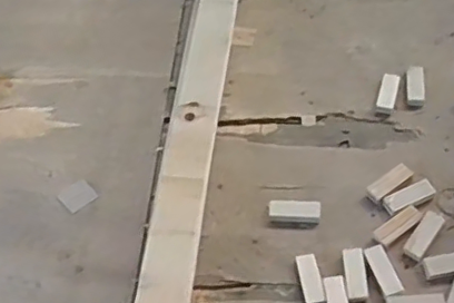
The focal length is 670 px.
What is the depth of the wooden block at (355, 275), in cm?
78.0
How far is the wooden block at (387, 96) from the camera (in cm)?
93.0
